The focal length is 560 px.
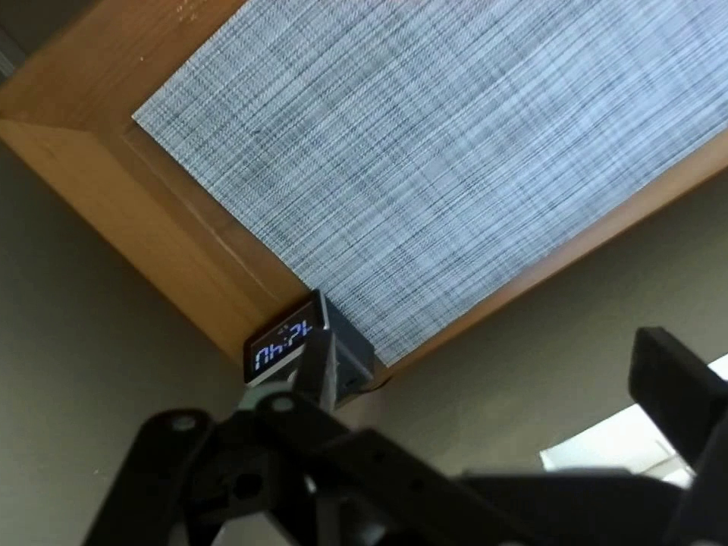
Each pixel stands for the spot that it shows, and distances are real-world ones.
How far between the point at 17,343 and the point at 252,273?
1.096 feet

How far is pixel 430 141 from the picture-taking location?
1.558 ft

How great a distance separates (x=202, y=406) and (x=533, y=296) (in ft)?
1.767

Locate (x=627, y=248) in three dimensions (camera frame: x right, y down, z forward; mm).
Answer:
(275, -26, 573)

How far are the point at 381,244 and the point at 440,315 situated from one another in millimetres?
95

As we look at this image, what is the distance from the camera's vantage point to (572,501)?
0.088 meters

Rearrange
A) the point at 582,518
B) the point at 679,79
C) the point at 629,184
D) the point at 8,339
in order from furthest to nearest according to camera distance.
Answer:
1. the point at 8,339
2. the point at 629,184
3. the point at 679,79
4. the point at 582,518

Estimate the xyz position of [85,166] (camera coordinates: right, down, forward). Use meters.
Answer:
(-0.237, -0.091, 0.481)

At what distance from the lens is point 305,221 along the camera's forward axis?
0.505 meters

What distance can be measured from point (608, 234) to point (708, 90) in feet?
0.468

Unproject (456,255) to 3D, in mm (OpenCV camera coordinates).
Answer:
(87, -17, 521)

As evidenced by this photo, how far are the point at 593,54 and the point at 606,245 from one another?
221mm

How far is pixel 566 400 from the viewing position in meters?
0.525

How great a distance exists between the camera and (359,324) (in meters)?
0.551

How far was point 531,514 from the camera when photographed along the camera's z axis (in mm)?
85

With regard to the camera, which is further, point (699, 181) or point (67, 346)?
point (67, 346)

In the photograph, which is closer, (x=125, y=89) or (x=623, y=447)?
(x=125, y=89)

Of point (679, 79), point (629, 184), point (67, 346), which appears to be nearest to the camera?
point (679, 79)

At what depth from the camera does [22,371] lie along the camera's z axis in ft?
2.120

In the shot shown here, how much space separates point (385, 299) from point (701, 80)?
330 millimetres

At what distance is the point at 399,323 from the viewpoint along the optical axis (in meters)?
0.549

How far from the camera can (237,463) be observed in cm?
11.2

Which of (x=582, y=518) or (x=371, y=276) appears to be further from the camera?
(x=371, y=276)
